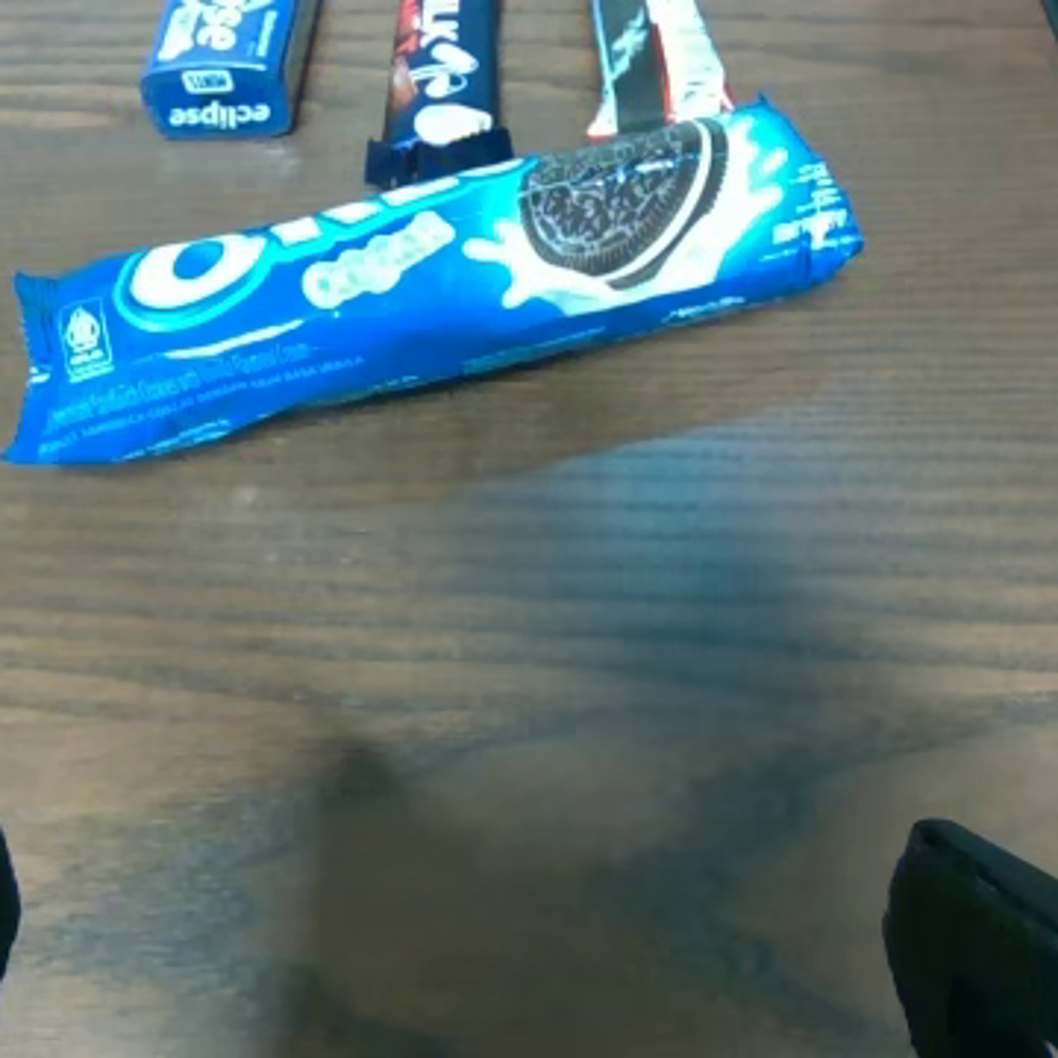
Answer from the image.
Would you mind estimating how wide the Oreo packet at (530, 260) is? 4.0 centimeters.
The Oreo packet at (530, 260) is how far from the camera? 19.3 centimeters.
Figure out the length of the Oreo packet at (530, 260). 17.0 centimeters.
